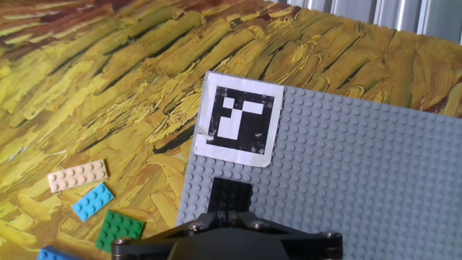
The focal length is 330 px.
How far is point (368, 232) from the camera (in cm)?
27.3
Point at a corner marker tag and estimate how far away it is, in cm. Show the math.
Location: (241, 101)
Edges: (229, 161), (246, 78)
Size in pixels = √((246 − 229)² + (161 − 78)²) = 85 px
Actual size ≈ 7.1 cm
Distance from the camera = focal length × actual size / size in pixels = 330 × 7.1 / 85 = 27.6 cm
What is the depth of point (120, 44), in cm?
27.9
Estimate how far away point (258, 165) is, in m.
0.273
